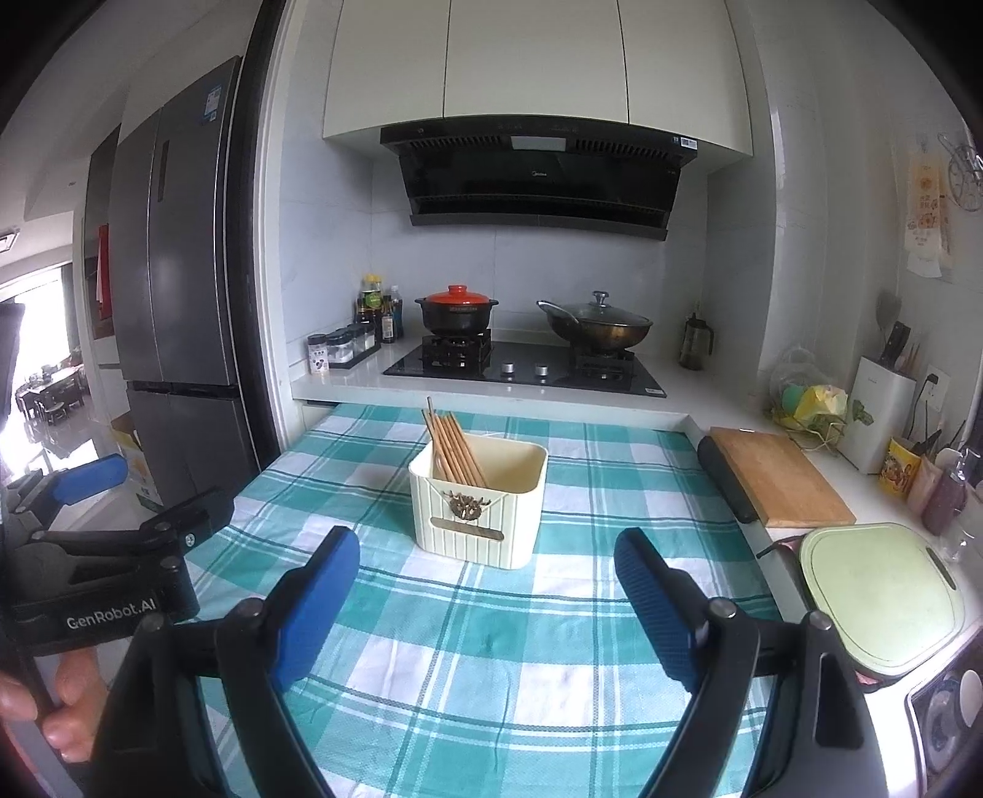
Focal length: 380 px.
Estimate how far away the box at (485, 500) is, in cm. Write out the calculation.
Real size ≈ 16.2 cm
Edges: (411, 491), (541, 508)
Apparent size = √((541 - 411)² + (508 - 491)²) = 131 px
Distance from the camera = focal length × real size / apparent size = 380 × 16.2 / 131 = 47.0 cm
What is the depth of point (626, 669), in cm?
32.5
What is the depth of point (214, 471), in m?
1.082
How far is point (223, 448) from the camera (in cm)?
102.6
